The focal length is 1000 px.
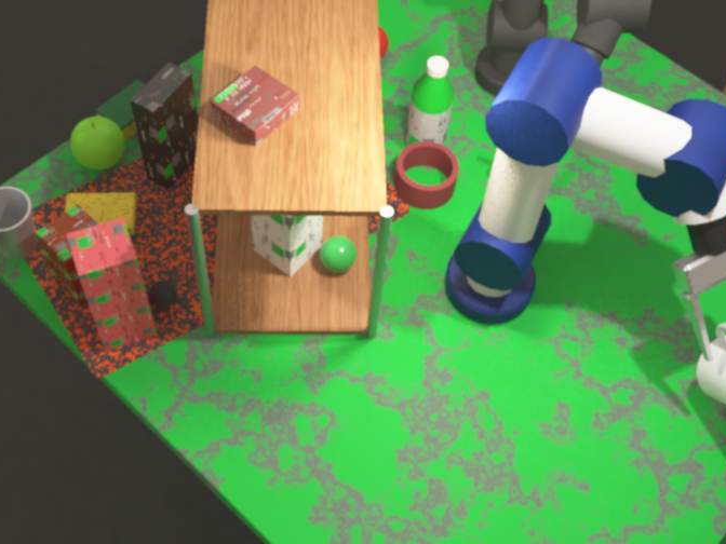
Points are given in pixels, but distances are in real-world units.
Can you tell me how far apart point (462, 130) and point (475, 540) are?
671mm

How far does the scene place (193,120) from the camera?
4.864ft

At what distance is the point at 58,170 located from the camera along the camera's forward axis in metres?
1.530

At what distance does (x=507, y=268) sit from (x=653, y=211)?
368mm

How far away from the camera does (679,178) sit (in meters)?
1.162

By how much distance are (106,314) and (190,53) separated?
167.9 centimetres

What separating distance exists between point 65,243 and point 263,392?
1.078 ft

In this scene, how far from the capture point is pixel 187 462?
4.266 ft

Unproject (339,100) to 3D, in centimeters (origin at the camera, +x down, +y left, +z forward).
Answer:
(-21.3, 2.9, 124.0)

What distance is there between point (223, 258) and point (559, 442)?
538mm

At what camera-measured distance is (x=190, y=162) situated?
154.0 centimetres

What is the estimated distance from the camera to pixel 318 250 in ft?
4.804

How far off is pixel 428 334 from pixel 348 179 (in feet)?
1.072

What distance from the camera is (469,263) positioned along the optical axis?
4.395 feet

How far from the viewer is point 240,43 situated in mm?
1283

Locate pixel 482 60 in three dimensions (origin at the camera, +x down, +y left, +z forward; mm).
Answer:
(-349, -197, 1652)

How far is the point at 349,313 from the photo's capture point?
141.1 centimetres

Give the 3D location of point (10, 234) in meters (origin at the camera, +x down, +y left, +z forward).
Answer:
(-0.051, 0.485, 1.370)
